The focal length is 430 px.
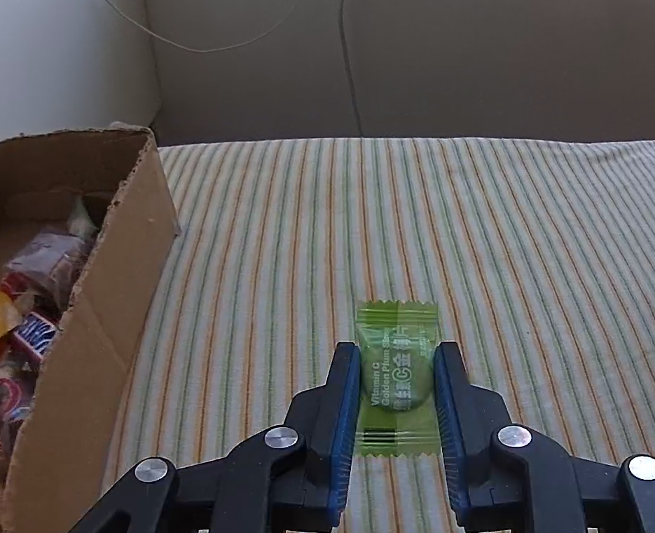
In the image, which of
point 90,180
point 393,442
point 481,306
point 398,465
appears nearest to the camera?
point 393,442

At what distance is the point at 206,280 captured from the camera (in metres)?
0.212

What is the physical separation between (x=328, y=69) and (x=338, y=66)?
0.53 inches

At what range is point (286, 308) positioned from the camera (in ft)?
0.654

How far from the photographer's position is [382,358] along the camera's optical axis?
0.382ft

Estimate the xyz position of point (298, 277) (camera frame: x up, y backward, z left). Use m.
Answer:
(-0.005, -0.211, 0.014)

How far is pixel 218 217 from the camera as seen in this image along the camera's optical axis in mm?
243

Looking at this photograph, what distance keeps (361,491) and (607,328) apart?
0.460ft

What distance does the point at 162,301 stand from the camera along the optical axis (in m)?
0.204

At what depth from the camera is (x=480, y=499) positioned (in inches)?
2.55

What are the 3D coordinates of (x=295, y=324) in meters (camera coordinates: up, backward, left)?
(-0.026, -0.193, 0.014)

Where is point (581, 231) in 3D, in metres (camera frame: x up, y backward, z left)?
(0.020, -0.223, -0.150)

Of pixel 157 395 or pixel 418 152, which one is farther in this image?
pixel 418 152

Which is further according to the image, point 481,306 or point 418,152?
point 418,152

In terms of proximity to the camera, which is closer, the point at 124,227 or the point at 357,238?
the point at 124,227

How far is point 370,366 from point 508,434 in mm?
48

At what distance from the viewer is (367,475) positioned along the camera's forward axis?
0.145 metres

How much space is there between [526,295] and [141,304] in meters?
0.186

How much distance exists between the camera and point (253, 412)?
0.165 m

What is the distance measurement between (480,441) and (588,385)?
122mm

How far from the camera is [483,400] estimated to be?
3.47 inches

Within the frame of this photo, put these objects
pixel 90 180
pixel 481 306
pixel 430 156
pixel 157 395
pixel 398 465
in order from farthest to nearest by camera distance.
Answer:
pixel 430 156 > pixel 90 180 > pixel 481 306 > pixel 157 395 > pixel 398 465

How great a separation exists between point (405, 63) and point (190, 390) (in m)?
0.542
